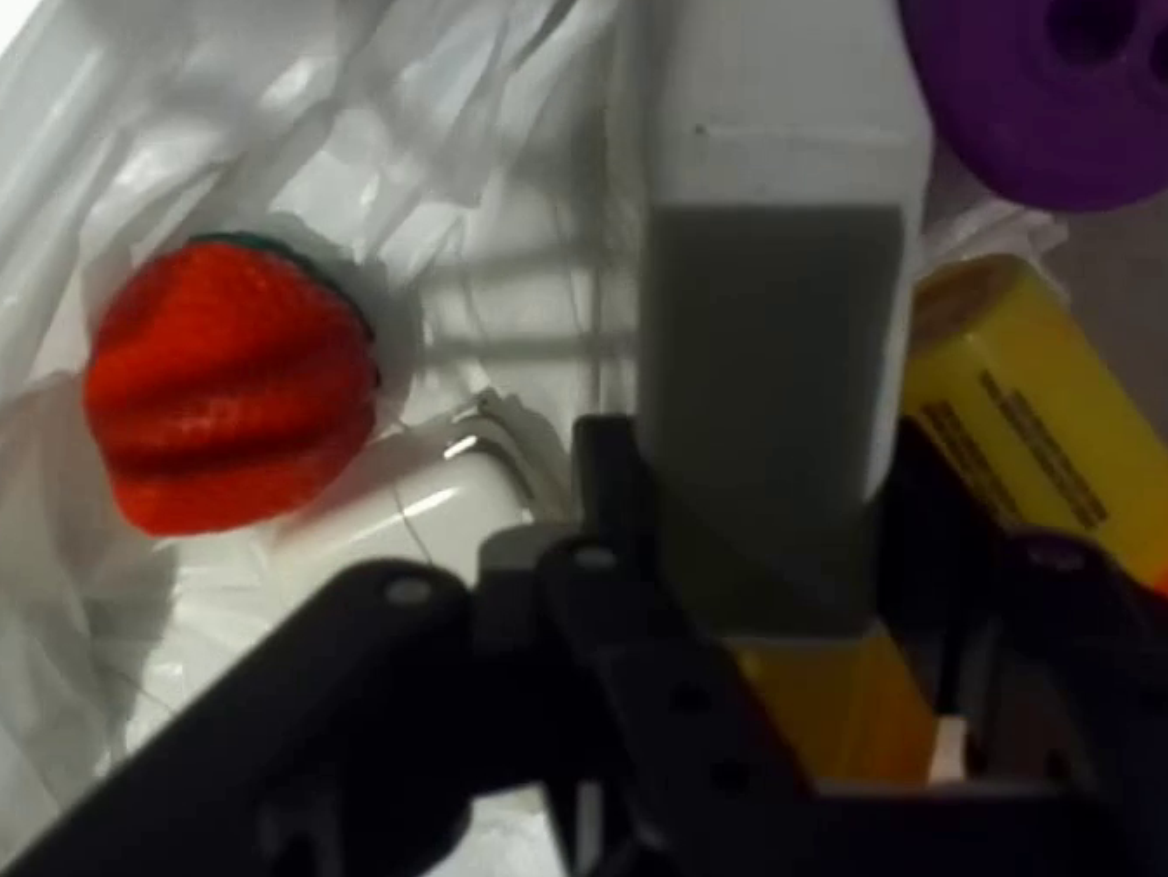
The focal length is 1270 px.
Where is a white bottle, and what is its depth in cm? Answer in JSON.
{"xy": [776, 92], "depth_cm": 13.2}
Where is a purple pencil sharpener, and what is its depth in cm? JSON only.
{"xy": [1097, 66], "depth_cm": 14.5}
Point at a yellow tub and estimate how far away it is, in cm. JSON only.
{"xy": [1028, 431], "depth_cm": 18.1}
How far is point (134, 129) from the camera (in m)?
0.164
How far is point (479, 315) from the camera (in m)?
0.217
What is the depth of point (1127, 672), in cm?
10.0
